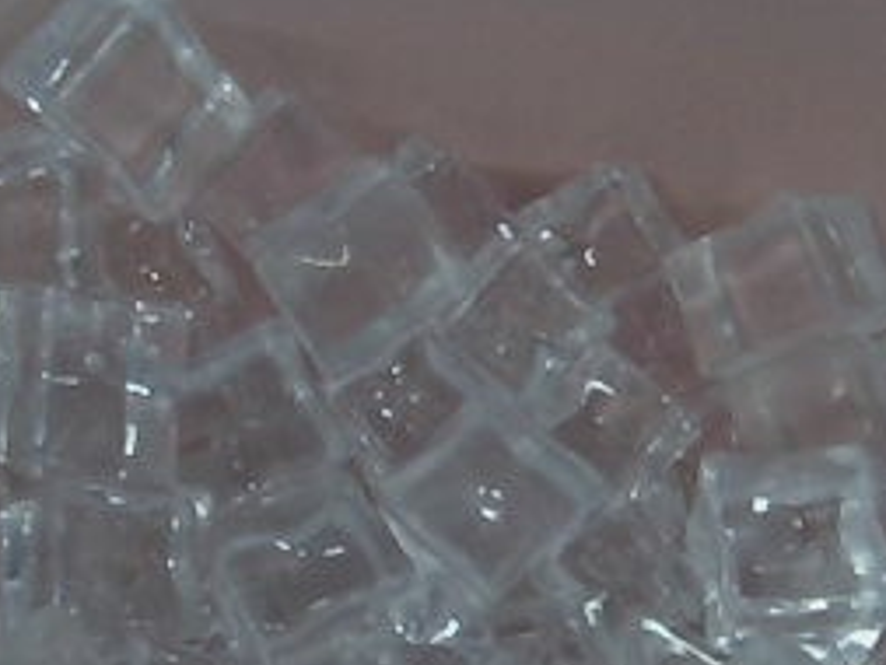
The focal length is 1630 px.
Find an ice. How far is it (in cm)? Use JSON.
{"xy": [117, 71], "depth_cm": 22.6}
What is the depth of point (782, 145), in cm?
23.9
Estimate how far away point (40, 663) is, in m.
0.188
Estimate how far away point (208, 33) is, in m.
0.238
